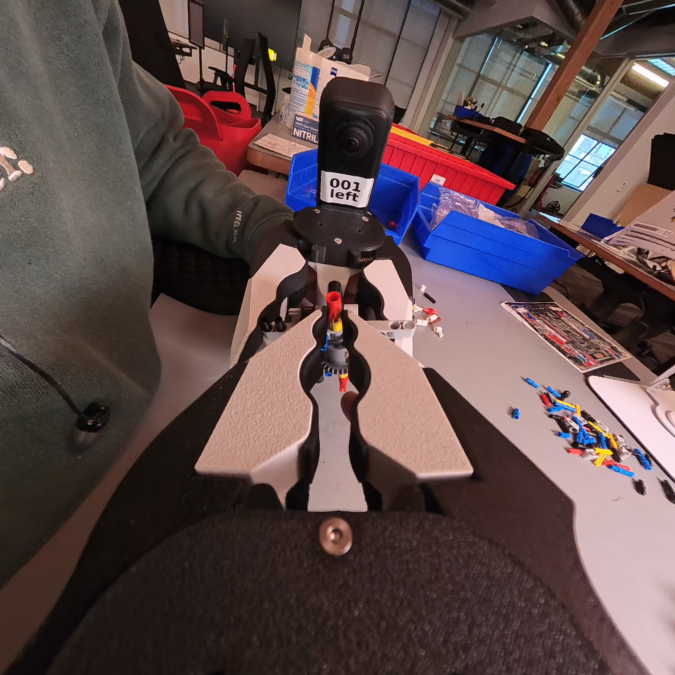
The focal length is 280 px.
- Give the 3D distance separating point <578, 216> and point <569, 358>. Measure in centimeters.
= 529.3
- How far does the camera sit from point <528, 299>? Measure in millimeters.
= 572
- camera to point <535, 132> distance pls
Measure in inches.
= 105.2
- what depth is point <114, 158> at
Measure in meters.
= 0.179
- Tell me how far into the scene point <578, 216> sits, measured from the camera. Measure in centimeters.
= 420.8
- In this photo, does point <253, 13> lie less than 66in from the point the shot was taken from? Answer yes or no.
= no
